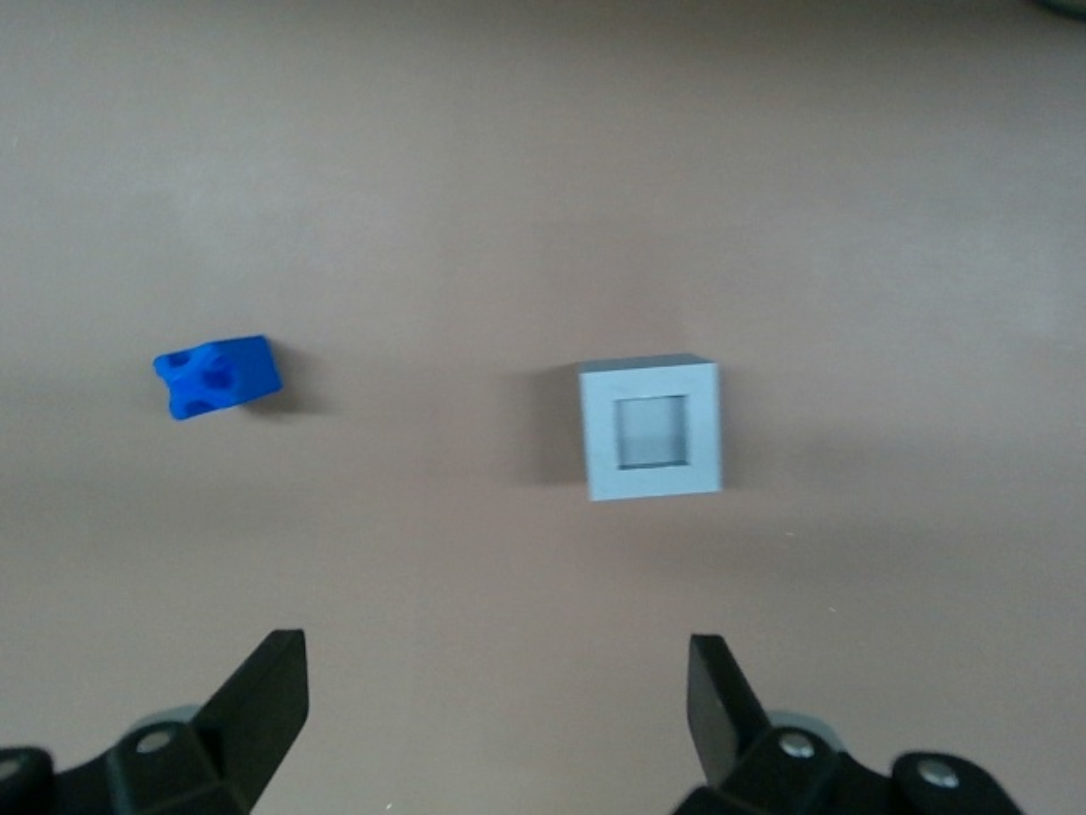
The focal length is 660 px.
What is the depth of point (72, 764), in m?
0.569
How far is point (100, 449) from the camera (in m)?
0.527
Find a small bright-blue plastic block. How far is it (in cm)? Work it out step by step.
Location: (216, 374)
Edge pixels: (209, 343), (226, 406)
Span in pixels = √((226 − 209)² + (406 − 343)²) = 65 px
Physical span ≈ 4.3 cm
Depth = focal length × physical span / span in pixels = 660 × 4.3 / 65 = 43.7 cm
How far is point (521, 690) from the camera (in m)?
0.561
